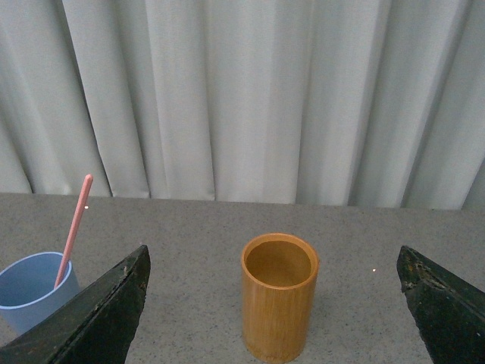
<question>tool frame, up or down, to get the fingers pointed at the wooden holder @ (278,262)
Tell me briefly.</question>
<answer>It's down.</answer>
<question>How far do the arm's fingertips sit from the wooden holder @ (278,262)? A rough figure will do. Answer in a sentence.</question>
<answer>Right now, the wooden holder @ (278,262) is 260 millimetres from the gripper tips.</answer>
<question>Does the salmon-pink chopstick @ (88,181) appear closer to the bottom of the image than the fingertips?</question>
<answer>No.</answer>
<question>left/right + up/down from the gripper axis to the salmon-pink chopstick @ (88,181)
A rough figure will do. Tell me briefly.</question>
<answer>It's 154 millimetres left and 68 millimetres down.</answer>
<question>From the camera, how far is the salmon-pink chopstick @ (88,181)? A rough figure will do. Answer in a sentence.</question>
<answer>The salmon-pink chopstick @ (88,181) has a depth from the camera of 282 millimetres.</answer>
